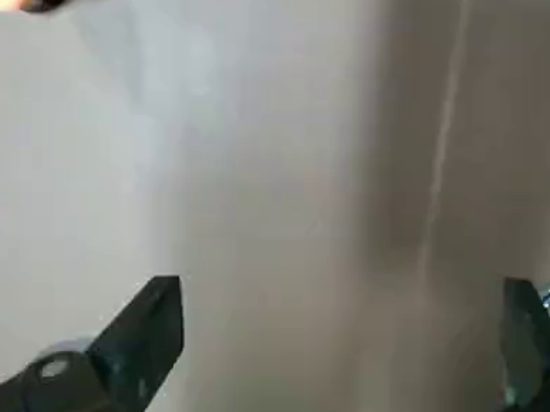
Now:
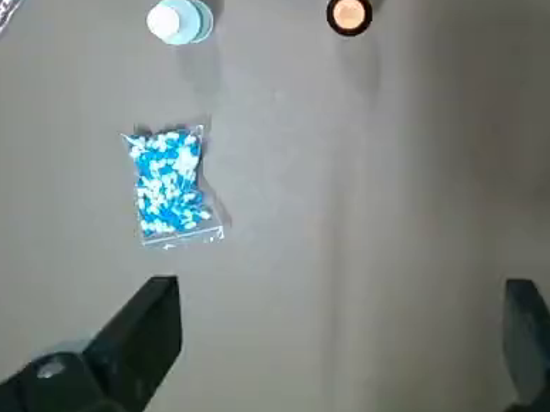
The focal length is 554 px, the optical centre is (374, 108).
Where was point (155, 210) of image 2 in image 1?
out of view
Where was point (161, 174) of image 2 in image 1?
out of view
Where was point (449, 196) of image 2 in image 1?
[255, 236]
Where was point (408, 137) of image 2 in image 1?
[189, 153]
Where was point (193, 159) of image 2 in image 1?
out of view
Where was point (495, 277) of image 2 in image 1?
[323, 339]
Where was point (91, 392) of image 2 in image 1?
on the gripper
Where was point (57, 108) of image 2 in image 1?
out of view
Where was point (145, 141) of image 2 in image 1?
out of view
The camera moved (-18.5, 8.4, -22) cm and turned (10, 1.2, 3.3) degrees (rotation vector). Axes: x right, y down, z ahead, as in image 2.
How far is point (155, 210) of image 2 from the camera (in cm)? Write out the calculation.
Same point in image 1: out of view, so can't triangulate
Estimated depth: about 61.7 cm
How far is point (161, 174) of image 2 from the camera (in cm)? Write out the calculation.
Same point in image 1: out of view, so can't triangulate
Estimated depth: about 60.5 cm
